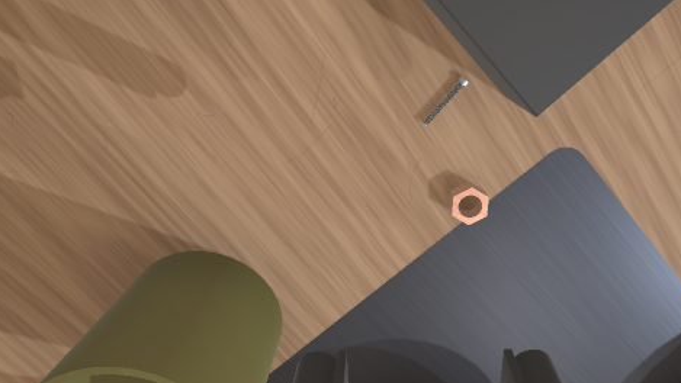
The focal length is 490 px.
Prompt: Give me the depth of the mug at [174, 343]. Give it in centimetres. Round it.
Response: Somewhere near 18 centimetres.

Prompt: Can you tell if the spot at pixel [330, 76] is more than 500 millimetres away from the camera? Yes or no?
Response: No.

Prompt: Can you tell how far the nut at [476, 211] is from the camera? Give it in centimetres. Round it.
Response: Roughly 22 centimetres from the viewpoint.

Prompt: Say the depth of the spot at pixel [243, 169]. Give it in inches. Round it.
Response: Maybe 9 inches.

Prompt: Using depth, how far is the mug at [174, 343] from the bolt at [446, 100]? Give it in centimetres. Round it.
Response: 14 centimetres or so.

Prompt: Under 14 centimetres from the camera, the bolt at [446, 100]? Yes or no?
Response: No.

